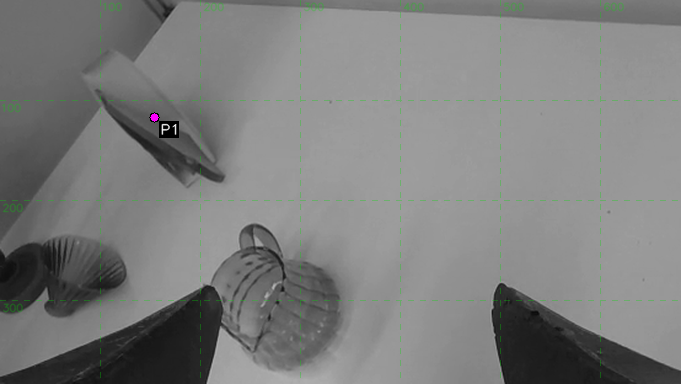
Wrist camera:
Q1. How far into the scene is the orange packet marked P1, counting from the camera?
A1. around 59.6 centimeters

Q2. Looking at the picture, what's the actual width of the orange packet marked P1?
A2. around 6.7 centimeters

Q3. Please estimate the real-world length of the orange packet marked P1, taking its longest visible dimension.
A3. around 20.3 centimeters

